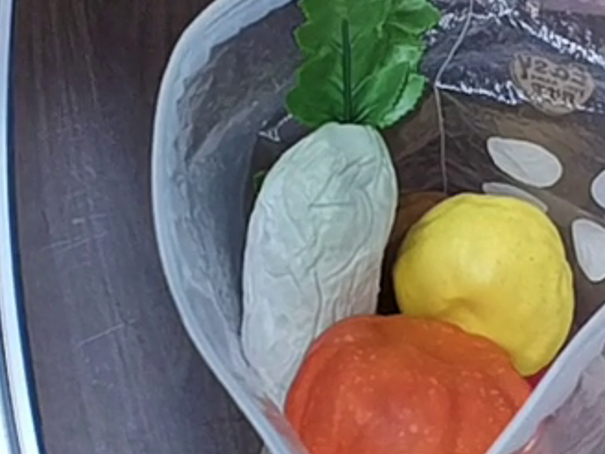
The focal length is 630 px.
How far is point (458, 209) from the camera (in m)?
0.23
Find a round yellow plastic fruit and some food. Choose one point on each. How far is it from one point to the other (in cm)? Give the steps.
Round yellow plastic fruit: at (480, 264), depth ≈ 21.6 cm
Food: at (399, 401), depth ≈ 17.5 cm
Offset in the image plane ≈ 4.7 cm
Depth offset = 21.6 - 17.5 = 4.1 cm
Total distance = √(offset in the image plane² + depth offset²) = √(4.7² + 4.1²) = 6.2 cm
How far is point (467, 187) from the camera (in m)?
0.25
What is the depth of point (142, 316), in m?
0.32
